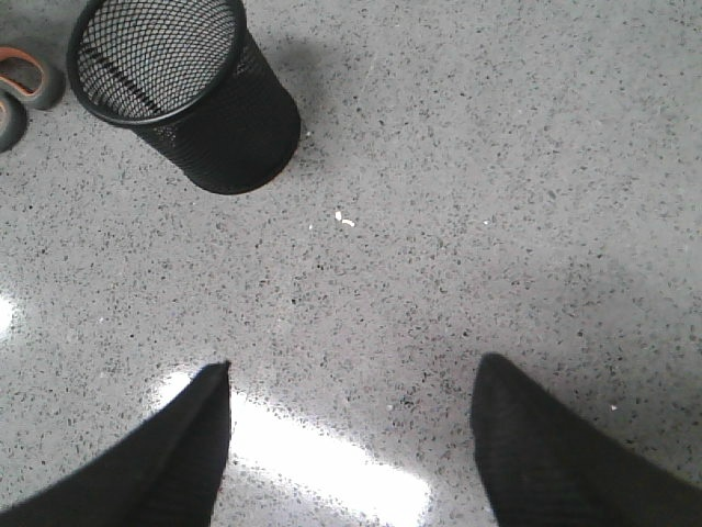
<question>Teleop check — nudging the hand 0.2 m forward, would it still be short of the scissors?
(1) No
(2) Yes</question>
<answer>2</answer>
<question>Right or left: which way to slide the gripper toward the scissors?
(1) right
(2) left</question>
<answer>2</answer>
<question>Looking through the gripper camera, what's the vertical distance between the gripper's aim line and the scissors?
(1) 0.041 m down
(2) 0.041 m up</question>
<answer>2</answer>
